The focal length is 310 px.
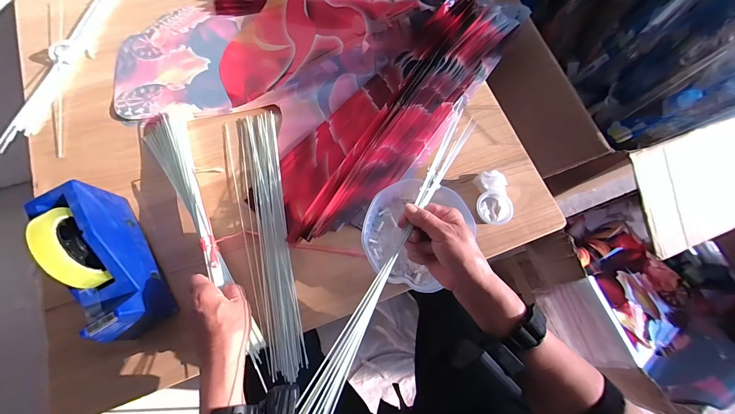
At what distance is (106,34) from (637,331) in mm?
1174

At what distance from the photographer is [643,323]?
0.63m

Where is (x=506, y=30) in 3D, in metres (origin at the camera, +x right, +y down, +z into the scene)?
(0.257, -0.327, 0.573)

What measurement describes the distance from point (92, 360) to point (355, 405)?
0.37 meters

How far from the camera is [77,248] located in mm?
373

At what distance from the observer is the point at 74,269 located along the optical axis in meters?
0.35

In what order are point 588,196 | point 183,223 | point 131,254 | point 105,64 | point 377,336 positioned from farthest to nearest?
point 588,196 > point 377,336 > point 105,64 > point 183,223 > point 131,254

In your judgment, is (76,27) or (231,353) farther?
(76,27)

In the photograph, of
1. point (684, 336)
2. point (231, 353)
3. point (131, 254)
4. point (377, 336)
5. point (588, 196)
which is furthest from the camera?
point (588, 196)

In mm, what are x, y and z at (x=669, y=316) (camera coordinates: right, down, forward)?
(635, 230, 651)

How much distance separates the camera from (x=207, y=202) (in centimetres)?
49.0

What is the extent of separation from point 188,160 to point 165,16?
12.96 inches

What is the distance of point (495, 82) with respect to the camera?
74.6cm

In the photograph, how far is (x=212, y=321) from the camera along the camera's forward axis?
0.34 meters

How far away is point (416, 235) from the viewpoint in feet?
1.17

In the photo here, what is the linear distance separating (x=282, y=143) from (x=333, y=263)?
0.22 m

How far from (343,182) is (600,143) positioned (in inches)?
18.59

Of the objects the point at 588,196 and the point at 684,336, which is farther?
the point at 588,196

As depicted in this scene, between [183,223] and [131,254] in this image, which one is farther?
[183,223]

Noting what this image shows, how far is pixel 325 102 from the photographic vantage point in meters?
0.55

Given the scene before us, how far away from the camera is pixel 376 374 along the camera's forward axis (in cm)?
88.8

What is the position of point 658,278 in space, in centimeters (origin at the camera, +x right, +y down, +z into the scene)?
(64.0, 15.7, 68.1)

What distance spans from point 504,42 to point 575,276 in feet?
1.50
